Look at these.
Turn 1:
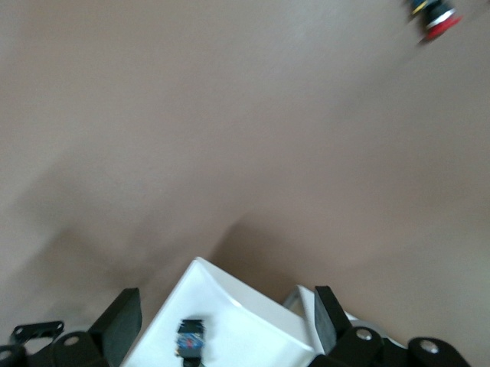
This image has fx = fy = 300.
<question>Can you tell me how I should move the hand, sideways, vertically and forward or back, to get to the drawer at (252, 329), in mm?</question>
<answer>22 to the right / 186 down / 252 forward</answer>
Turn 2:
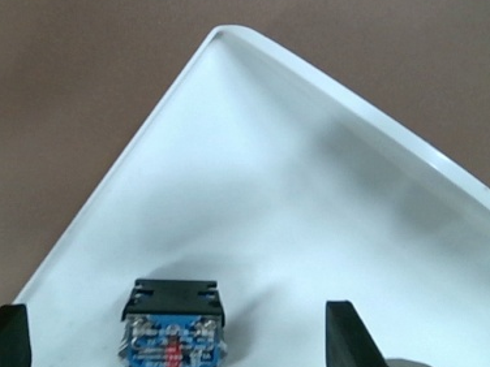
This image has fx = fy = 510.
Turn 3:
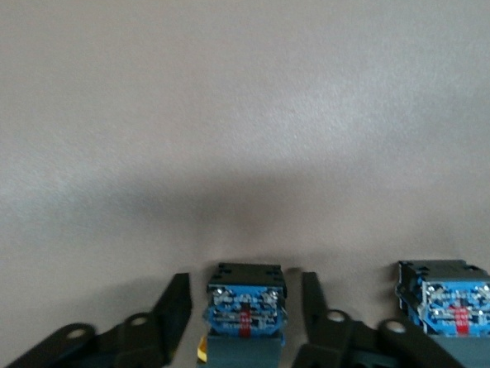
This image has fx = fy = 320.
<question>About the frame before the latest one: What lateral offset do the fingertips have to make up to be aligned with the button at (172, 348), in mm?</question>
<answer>2 to the left</answer>
